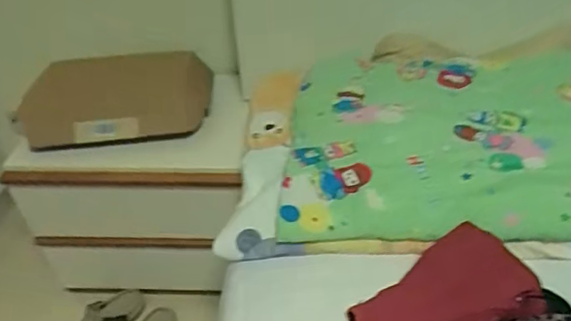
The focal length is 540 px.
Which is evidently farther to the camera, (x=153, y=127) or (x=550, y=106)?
(x=153, y=127)

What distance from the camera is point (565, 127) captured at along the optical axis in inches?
37.08

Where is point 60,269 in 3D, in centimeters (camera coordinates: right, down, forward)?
(-58.0, 28.2, 144.9)

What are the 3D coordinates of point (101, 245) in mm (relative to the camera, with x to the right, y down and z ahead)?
(-452, 211, 1378)

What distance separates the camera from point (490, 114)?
988 mm

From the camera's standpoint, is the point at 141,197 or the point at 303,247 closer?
the point at 303,247

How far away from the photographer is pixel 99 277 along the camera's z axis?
1.463 metres

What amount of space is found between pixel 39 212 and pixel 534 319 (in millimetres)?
1088

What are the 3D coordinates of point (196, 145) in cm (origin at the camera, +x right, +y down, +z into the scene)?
(-21.6, -3.6, 135.2)

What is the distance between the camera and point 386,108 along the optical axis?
0.998m

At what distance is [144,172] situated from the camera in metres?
1.204

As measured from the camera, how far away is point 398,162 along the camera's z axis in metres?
0.920

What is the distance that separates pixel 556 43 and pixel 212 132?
2.827 feet

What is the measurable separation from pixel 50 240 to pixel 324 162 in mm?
803

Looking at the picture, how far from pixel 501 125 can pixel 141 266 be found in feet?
3.127

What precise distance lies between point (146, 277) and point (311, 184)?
73.6 centimetres

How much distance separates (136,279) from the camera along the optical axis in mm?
1459

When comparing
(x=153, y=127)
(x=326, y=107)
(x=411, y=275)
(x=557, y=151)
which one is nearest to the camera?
(x=411, y=275)

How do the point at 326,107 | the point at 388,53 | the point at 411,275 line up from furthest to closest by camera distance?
the point at 388,53 → the point at 326,107 → the point at 411,275

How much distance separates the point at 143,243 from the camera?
1363 millimetres

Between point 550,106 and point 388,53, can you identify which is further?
point 388,53

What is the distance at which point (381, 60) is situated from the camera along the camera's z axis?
4.074 feet

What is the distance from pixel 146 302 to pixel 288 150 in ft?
2.501
